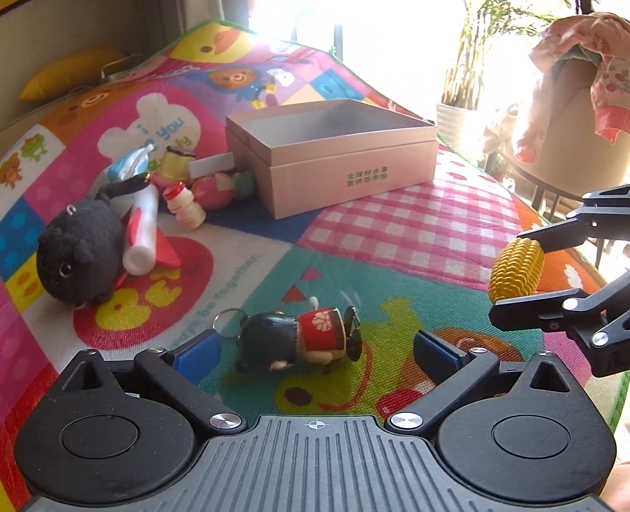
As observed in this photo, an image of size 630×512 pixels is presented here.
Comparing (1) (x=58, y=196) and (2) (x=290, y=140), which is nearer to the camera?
(1) (x=58, y=196)

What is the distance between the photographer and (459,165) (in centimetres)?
43.0

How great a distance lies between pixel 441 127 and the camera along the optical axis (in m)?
1.521

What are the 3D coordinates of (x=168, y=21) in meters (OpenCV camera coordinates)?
(-0.396, -0.634, 0.579)

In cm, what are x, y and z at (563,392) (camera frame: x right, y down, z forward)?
(7.3, 4.0, 6.1)

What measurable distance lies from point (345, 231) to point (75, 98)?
543mm

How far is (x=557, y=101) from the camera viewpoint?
56.7cm

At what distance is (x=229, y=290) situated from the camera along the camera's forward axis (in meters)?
0.211

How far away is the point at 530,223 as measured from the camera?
0.274 m

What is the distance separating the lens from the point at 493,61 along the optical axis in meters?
1.207

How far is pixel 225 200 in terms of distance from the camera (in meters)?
0.285

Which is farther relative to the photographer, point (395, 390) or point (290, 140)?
point (290, 140)

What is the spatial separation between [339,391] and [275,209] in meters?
0.174

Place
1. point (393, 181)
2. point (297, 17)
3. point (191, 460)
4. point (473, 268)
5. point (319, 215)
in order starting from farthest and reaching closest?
point (297, 17) > point (393, 181) > point (319, 215) > point (473, 268) > point (191, 460)

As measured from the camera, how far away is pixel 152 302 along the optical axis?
20.0 cm

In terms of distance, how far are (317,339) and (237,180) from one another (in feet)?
0.655

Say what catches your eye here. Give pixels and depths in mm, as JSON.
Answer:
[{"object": "little doll", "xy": [302, 339], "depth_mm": 146}]

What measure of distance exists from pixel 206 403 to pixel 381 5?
9.032ft
